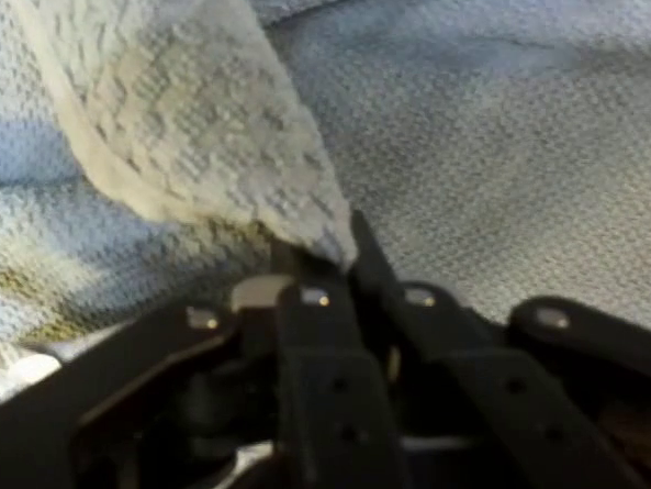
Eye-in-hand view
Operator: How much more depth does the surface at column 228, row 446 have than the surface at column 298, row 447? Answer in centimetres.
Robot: 3.6 centimeters
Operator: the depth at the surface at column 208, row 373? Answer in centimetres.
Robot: 11.9 centimeters
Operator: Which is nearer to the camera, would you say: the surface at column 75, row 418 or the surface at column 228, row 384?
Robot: The surface at column 75, row 418
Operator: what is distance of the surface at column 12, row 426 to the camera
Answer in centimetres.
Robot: 9.3 centimeters
